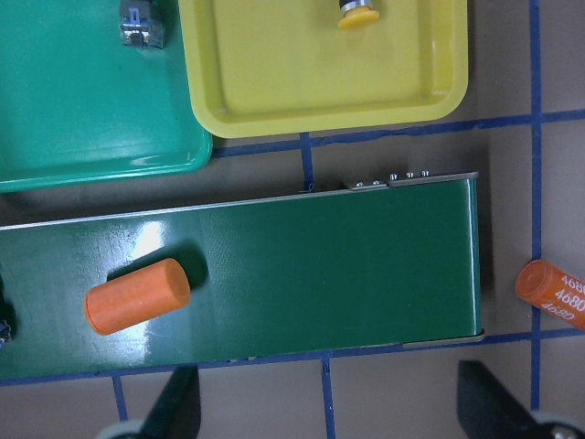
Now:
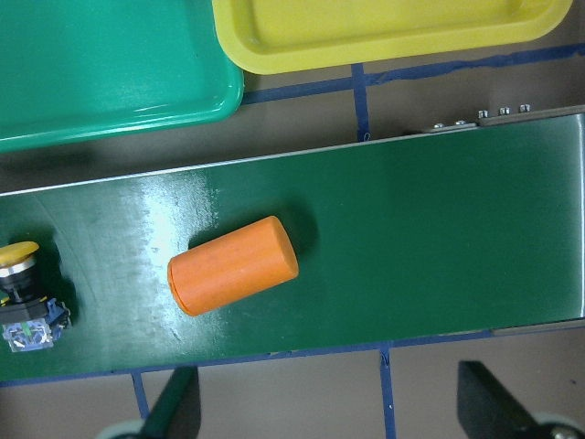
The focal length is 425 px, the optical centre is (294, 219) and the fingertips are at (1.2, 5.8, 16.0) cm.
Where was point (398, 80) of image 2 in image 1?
[336, 143]
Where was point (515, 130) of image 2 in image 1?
[416, 190]
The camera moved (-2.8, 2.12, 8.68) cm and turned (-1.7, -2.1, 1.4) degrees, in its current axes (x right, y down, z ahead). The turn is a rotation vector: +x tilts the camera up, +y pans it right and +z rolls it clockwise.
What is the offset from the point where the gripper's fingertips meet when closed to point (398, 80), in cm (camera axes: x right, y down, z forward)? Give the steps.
Match in image 1: (336, 143)
Lens distortion: small
Without the rotation = (336, 143) rotated by (1.7, 2.1, -1.4) degrees = (350, 128)
Disparity in x = 350 - 398 = -48 px
Pixels from centre = 350 - 294 = 56 px
Depth = (focal length * move right - pixels from centre * move ahead) / disparity = (425 * (-2.8) - 56 * 8.68) / (-48) = (-1190 - 486.08) / (-48) = -1676.08 / (-48) = 34.9 cm
Right of the camera = (x - centre x) * depth / focal length = (398 - 294) * 34.9 / 425 = 8.5 cm
Down from the camera = (y - centre y) * depth / focal length = (80 - 219) * 34.9 / 425 = -11.4 cm
Offset = (right, down, depth) - fingertips = (8.5, -11.4, 34.9) - (1.2, 5.8, 16.0) = (7.3, -17.2, 18.9) cm
If I closed now, would that point be between the fingertips? no
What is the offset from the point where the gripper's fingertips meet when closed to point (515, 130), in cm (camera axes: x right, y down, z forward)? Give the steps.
Match in image 1: (416, 190)
Lens distortion: small
Without the rotation = (416, 190) rotated by (1.7, 2.1, -1.4) degrees = (432, 174)
Disparity in x = 432 - 515 = -83 px
Pixels from centre = 432 - 294 = 138 px
Depth = (focal length * move right - pixels from centre * move ahead) / disparity = (425 * (-2.8) - 138 * 8.68) / (-83) = (-1190 - 1197.84) / (-83) = -2387.84 / (-83) = 28.8 cm
Right of the camera = (x - centre x) * depth / focal length = (515 - 294) * 28.8 / 425 = 15.0 cm
Down from the camera = (y - centre y) * depth / focal length = (130 - 219) * 28.8 / 425 = -6.0 cm
Offset = (right, down, depth) - fingertips = (15.0, -6.0, 28.8) - (1.2, 5.8, 16.0) = (13.8, -11.8, 12.8) cm
If I closed now, would that point be between the fingertips? no
